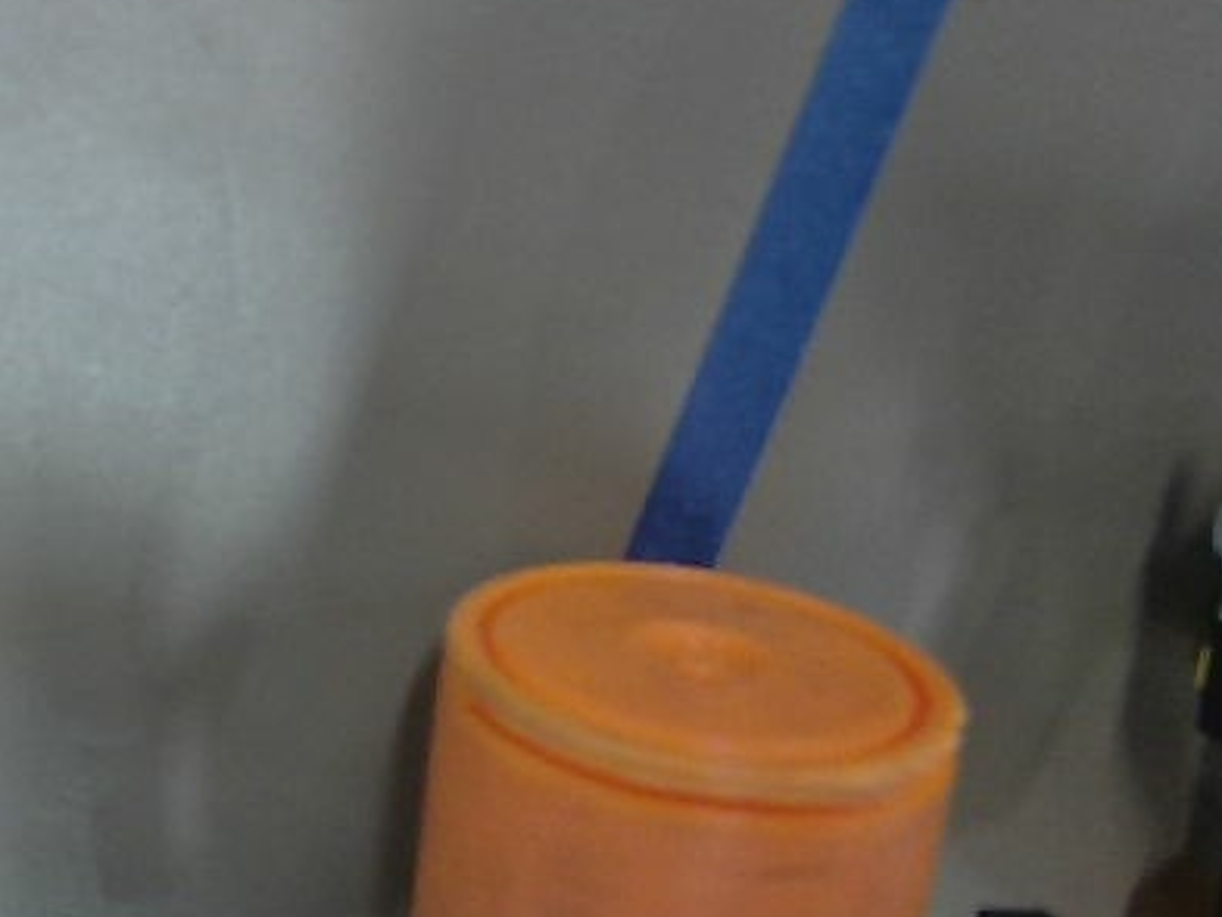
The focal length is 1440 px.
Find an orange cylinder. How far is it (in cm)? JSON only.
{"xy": [690, 793], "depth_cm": 11.6}
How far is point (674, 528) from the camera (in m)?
0.152
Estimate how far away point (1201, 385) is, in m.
0.154
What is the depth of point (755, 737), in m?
0.121
